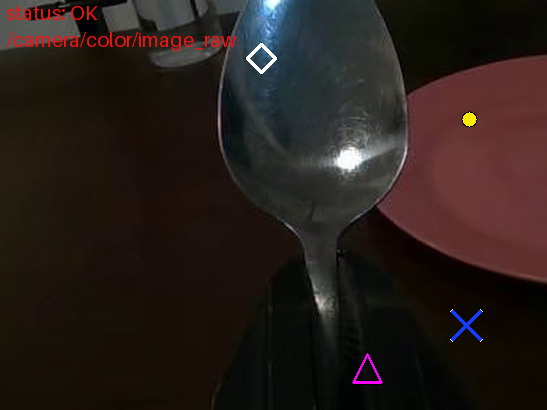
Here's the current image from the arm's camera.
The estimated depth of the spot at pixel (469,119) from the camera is 33.1 cm.
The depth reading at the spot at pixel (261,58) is 12.3 cm.
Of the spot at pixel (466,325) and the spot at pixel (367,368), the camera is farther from the spot at pixel (466,325).
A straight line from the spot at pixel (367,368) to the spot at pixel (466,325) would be 15.8 cm long.
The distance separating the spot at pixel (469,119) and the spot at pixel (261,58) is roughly 23.7 cm.
